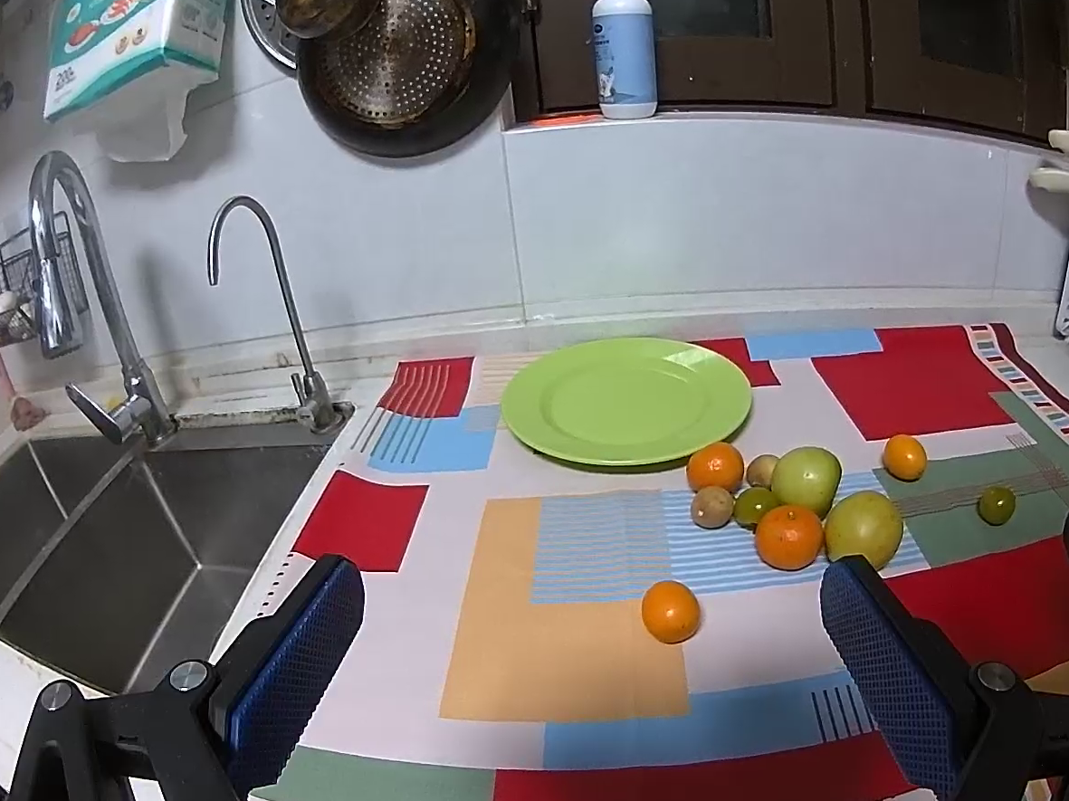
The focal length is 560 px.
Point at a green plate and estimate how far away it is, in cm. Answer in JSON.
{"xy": [625, 400], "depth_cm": 50.1}
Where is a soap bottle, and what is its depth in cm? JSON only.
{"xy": [621, 16], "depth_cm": 44.0}
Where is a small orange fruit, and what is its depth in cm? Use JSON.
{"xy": [787, 535], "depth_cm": 30.5}
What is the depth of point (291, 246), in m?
0.545
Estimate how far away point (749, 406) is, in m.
0.450
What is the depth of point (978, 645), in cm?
23.8
